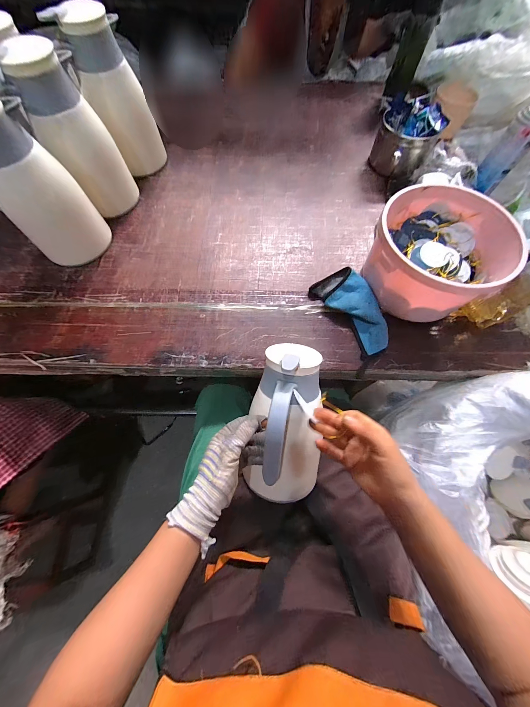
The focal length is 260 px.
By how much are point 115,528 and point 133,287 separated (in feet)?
3.013

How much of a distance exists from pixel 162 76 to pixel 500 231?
1.952 meters

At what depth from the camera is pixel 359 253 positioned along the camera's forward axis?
1.897ft

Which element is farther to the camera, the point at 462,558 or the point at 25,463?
the point at 25,463

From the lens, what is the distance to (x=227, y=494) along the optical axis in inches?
13.01

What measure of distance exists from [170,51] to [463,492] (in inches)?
87.94

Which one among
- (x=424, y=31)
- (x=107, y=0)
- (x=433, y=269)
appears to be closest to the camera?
(x=433, y=269)

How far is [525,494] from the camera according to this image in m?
0.516

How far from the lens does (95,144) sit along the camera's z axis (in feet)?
1.676

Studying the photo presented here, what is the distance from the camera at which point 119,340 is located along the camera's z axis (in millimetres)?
487

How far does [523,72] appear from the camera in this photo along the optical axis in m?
0.696

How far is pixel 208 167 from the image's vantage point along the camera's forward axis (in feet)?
2.231

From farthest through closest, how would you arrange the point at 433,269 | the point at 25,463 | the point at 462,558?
the point at 25,463 → the point at 433,269 → the point at 462,558

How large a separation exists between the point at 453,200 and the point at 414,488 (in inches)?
19.46

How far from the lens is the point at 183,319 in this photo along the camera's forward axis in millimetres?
509

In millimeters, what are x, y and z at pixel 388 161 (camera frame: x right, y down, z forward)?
(296, -460, 629)

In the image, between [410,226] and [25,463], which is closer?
[410,226]

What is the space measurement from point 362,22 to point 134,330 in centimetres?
147.9

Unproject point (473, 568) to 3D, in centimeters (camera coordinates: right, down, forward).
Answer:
(22.6, 23.2, 28.5)

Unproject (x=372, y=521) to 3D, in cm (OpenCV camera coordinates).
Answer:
(17.5, 27.4, 43.0)

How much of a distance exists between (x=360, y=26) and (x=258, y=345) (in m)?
1.419

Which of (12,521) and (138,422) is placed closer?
(12,521)

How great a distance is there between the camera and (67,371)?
19.41 inches
